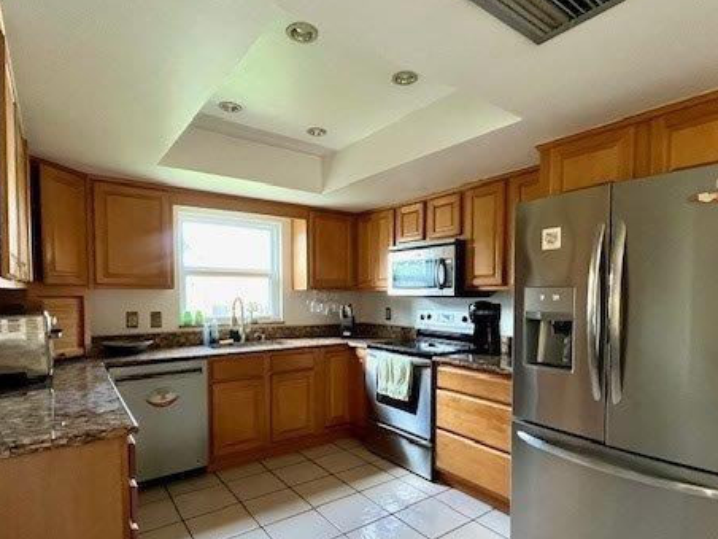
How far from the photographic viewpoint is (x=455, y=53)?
153 centimetres

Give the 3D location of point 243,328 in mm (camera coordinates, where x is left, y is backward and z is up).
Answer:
(1014, -3776, -541)

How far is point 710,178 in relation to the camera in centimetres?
145

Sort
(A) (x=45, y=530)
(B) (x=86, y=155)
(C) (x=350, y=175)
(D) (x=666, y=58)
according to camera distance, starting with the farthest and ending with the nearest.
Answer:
(C) (x=350, y=175) → (B) (x=86, y=155) → (D) (x=666, y=58) → (A) (x=45, y=530)

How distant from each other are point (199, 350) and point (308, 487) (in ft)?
4.33

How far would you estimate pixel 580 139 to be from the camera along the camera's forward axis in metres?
2.12

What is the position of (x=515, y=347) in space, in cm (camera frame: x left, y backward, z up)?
(-77, -202, -39)

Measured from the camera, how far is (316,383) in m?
3.56

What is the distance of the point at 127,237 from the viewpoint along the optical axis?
316cm

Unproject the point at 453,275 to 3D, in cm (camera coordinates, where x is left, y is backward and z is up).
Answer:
(-70, -311, -6)

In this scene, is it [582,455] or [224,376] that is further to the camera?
[224,376]

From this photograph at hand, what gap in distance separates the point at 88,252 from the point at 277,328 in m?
1.62

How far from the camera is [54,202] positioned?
9.16 ft

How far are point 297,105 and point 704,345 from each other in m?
2.31

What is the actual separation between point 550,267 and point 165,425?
260 centimetres

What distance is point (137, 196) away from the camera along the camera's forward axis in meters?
3.22

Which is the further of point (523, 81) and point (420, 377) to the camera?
point (420, 377)

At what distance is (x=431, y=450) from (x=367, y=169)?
6.59 feet

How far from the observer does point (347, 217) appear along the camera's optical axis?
4.23m

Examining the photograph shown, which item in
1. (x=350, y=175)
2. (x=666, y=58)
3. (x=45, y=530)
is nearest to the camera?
(x=45, y=530)

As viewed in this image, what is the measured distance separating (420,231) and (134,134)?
2.10 metres

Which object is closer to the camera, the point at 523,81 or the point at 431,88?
the point at 523,81

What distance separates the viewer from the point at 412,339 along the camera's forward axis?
3847mm
